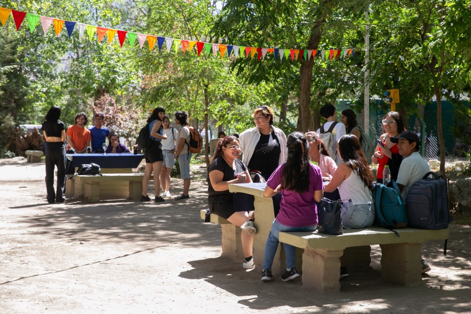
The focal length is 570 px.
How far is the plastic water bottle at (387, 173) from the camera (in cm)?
598.0
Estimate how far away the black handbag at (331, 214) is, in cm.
512.5
